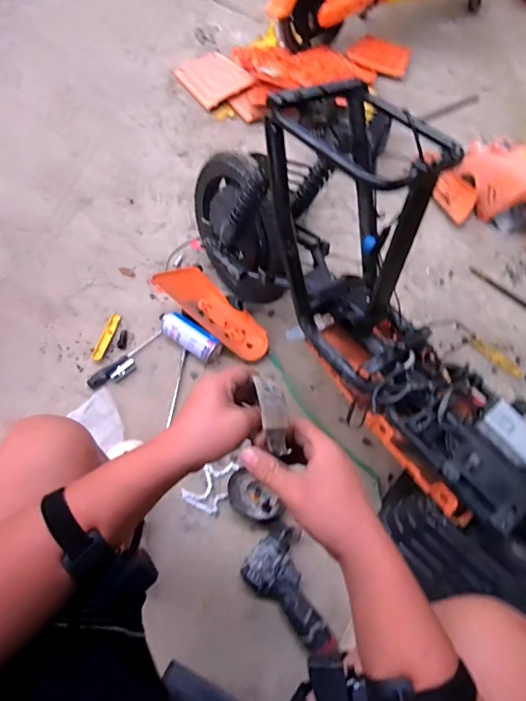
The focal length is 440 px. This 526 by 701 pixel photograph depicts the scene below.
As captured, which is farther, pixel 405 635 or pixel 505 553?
pixel 505 553

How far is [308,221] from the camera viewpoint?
150.6 cm

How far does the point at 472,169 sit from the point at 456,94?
73.7 cm

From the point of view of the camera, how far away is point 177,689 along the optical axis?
69.1 centimetres

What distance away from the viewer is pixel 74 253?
4.349 feet

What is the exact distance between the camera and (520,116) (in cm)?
199.1

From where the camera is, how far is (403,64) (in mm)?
2080

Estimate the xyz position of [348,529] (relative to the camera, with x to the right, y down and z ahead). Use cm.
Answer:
(6.8, 14.4, 37.3)

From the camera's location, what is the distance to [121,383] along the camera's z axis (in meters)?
1.116

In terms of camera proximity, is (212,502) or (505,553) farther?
(212,502)

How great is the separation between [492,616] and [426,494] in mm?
370

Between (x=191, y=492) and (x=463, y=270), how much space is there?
3.653 ft

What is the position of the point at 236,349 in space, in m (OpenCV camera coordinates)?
(-0.074, -0.006, 1.212)

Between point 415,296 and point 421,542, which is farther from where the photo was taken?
point 415,296

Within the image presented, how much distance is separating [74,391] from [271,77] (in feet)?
5.346

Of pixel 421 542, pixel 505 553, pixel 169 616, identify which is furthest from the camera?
pixel 169 616

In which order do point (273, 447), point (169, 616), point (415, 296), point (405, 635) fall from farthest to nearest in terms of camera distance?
point (415, 296), point (169, 616), point (273, 447), point (405, 635)

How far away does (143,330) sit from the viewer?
1.200 meters

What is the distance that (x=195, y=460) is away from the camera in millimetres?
428

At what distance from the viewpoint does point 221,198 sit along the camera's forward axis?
1.121 meters

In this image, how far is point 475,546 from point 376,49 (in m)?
2.321

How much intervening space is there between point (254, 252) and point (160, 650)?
849 millimetres

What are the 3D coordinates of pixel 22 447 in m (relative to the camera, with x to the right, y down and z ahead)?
(-0.261, 0.104, 0.471)
